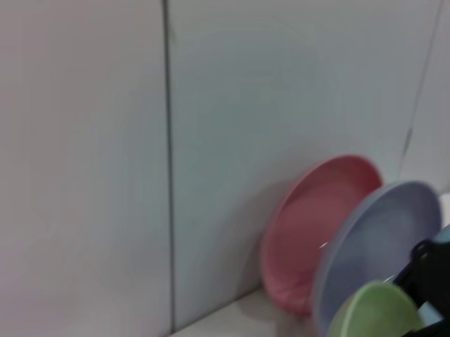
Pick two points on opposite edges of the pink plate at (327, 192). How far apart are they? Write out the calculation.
Actual size ≈ 18.2 cm
Edges: (272, 298), (352, 155)
Size in the image = √((352 - 272)² + (298 - 155)²) = 164 px
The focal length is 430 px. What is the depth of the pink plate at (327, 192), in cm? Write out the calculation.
Depth = focal length × actual size / size in the image = 430 × 18.2 / 164 = 47.7 cm
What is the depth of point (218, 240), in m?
0.481
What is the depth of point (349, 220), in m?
0.393
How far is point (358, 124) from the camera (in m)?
0.571
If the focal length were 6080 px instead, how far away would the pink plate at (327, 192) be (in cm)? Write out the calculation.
Depth = focal length × actual size / size in the image = 6080 × 18.2 / 164 = 674.7 cm
